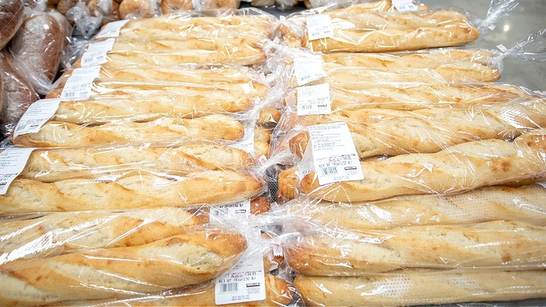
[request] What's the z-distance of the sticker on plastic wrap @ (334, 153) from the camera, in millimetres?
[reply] Depth: 697 millimetres.
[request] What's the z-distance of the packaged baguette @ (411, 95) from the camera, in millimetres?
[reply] Depth: 855 millimetres.
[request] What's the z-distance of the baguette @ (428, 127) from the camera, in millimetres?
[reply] Depth: 752 millimetres.
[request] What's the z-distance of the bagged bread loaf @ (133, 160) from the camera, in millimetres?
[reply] Depth: 755 millimetres.
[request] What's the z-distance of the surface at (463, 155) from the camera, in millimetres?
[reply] Depth: 694 millimetres.
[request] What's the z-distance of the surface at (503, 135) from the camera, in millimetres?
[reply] Depth: 751 millimetres.
